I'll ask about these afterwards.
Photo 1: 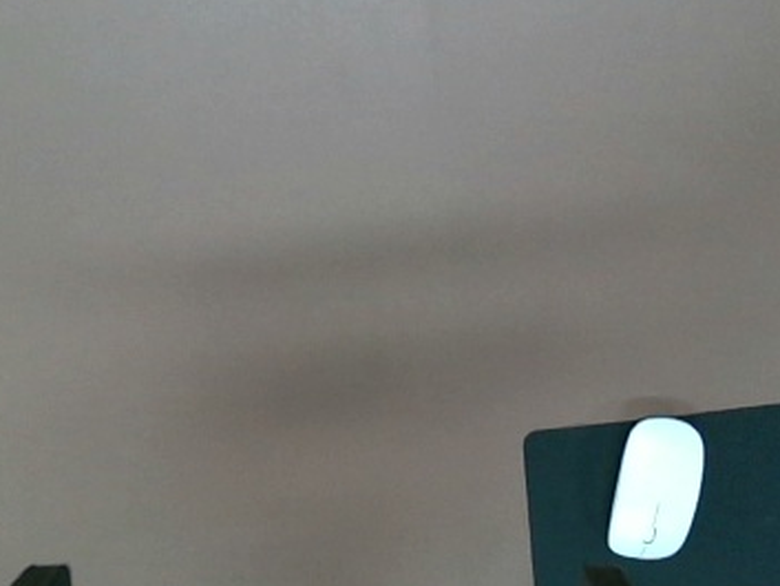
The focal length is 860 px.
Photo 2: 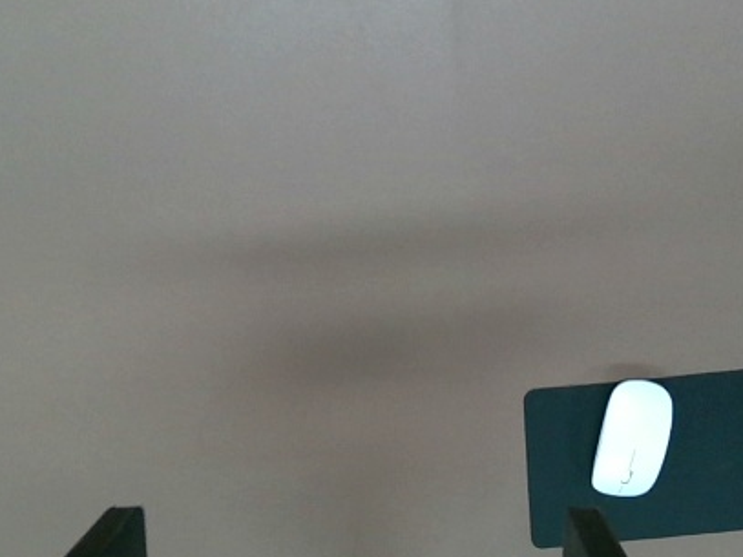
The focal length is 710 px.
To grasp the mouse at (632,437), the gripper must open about 6.0 centimeters.
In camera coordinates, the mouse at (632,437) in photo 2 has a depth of 61.7 centimeters.
